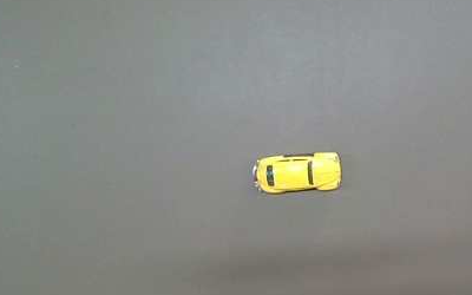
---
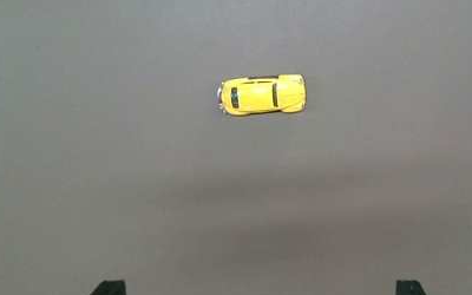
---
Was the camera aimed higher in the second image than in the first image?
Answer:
No.
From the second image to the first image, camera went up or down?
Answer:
Up.
